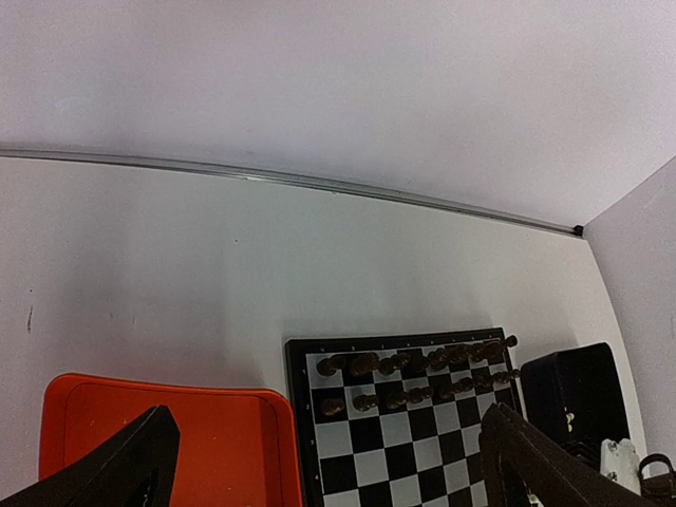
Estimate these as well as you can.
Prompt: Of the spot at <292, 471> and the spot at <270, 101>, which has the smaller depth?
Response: The spot at <292, 471>.

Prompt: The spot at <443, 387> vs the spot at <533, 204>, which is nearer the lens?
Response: The spot at <443, 387>.

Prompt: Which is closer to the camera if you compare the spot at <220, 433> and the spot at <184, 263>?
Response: The spot at <220, 433>.

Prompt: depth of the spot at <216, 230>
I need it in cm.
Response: About 36 cm.

